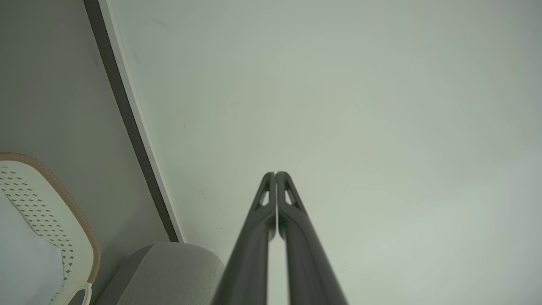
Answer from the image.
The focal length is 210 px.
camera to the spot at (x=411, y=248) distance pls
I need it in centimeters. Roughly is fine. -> Depth: 92 cm.
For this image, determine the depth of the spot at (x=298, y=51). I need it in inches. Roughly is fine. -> I'd estimate 21 in.
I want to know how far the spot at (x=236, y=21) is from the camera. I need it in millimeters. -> 515 mm.
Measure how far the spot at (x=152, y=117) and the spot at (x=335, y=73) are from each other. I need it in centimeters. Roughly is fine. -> Looks like 57 cm.
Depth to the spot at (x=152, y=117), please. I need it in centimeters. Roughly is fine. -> Close to 65 cm.
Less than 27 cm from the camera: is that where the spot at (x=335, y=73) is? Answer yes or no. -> No.
